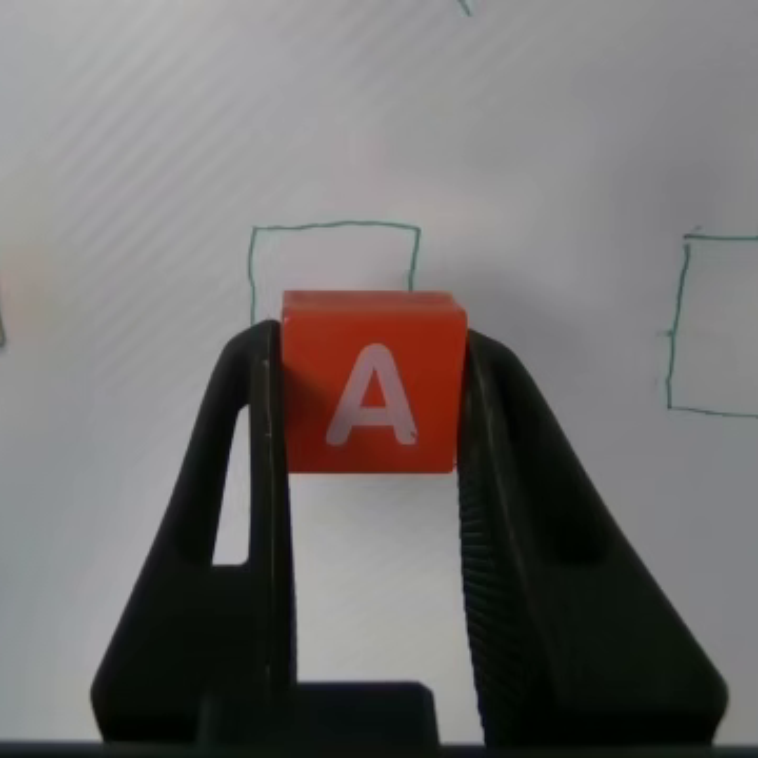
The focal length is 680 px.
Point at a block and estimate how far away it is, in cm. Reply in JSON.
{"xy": [371, 344], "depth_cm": 10.9}
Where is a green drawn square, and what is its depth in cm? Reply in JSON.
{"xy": [693, 238], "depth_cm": 16.4}
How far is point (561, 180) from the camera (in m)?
0.161
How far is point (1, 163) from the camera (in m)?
0.171
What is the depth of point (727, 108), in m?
0.152
